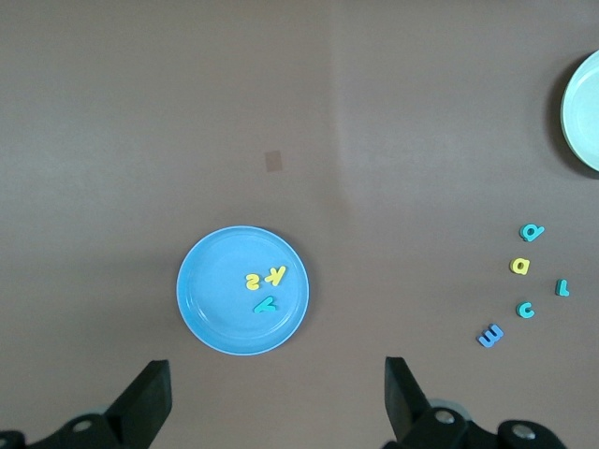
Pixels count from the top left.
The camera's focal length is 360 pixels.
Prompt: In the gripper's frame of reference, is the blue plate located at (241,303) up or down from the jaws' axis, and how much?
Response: down 8.9 cm

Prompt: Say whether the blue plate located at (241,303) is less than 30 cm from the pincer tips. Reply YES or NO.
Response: NO

